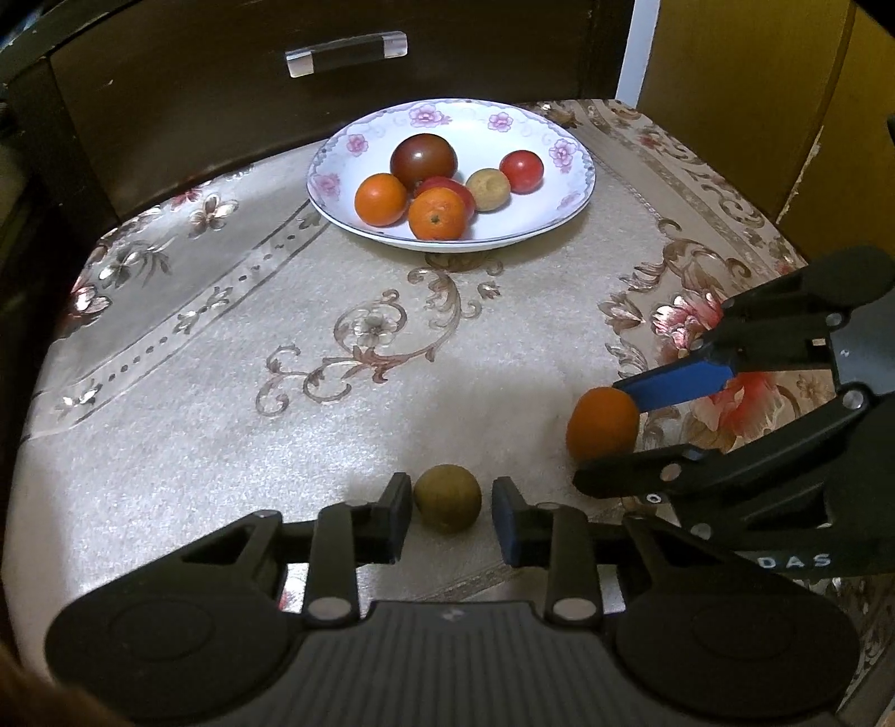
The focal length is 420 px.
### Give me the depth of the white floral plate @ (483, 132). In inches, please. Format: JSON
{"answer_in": 10.9}

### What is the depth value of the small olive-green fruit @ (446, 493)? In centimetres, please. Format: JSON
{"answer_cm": 13.8}

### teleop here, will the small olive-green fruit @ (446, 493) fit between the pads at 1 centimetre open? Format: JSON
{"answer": false}

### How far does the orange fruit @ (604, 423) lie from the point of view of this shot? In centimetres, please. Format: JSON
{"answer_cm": 15.1}

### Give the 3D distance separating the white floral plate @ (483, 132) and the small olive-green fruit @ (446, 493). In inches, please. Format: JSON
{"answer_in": 10.7}

